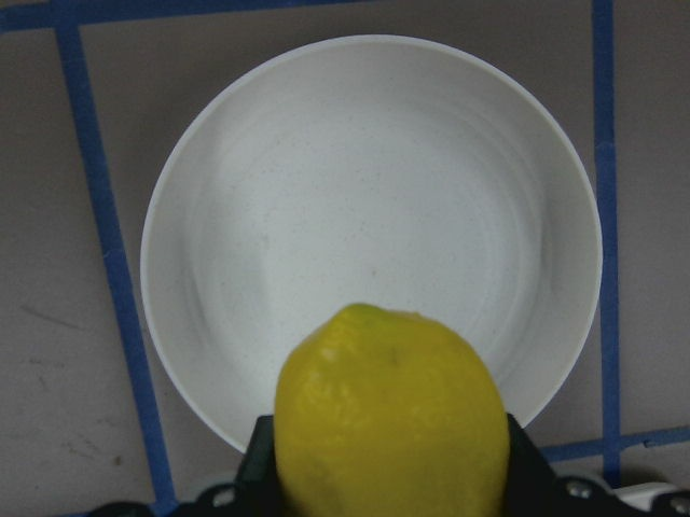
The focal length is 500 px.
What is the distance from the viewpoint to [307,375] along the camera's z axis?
127 millimetres

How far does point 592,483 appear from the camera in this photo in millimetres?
110

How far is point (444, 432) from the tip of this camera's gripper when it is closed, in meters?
0.045

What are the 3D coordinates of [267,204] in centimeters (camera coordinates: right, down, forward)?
(-3.5, -2.5, 22.4)

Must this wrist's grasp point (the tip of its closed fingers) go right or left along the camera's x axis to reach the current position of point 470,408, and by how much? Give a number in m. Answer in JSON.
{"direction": "right", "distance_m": 0.019}

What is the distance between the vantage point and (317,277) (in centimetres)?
23.4

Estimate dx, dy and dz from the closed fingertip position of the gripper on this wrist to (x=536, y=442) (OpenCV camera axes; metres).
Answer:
(0.089, 0.039, 0.106)

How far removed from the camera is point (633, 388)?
0.266m

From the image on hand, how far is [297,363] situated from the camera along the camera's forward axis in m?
0.135

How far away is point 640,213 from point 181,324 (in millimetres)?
225

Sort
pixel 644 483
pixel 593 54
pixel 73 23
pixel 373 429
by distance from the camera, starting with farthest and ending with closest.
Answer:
pixel 644 483, pixel 593 54, pixel 73 23, pixel 373 429

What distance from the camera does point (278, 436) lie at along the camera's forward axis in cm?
12.9

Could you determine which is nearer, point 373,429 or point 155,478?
point 373,429

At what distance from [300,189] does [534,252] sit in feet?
0.374

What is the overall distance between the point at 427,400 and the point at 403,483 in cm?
2.0

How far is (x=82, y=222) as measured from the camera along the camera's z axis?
22.4 cm

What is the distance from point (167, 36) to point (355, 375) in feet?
0.563

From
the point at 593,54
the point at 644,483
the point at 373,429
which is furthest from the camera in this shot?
the point at 644,483

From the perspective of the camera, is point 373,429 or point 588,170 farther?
point 588,170

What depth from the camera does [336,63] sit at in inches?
7.94

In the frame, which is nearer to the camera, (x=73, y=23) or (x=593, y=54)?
(x=73, y=23)

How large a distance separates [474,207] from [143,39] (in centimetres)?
16.3

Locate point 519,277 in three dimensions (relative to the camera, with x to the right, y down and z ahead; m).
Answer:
(0.083, 0.008, 0.241)

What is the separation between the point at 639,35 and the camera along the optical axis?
0.229 meters

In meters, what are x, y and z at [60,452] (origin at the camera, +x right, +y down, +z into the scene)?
(-0.140, 0.095, 0.244)

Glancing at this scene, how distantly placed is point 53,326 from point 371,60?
0.187 m

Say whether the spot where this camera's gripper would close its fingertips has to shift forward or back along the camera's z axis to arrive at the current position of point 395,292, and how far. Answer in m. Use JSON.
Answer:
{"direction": "forward", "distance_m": 0.078}
